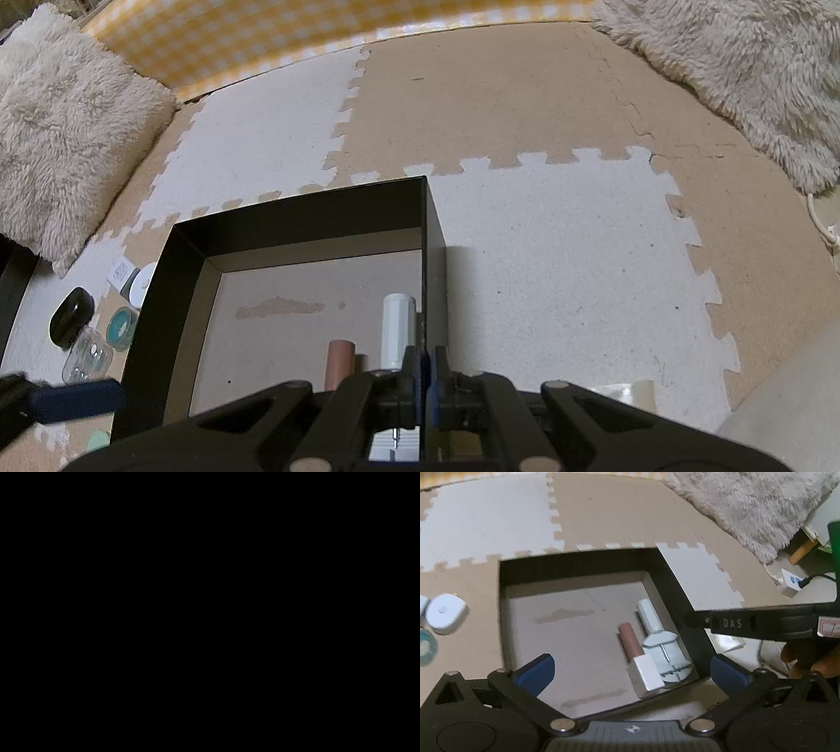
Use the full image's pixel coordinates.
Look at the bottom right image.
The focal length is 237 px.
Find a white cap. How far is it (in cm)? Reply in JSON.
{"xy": [646, 676], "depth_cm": 23.0}
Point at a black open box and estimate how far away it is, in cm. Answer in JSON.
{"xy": [582, 563], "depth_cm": 28.0}
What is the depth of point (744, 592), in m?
0.412
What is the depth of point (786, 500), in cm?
41.4
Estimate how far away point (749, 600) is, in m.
0.405
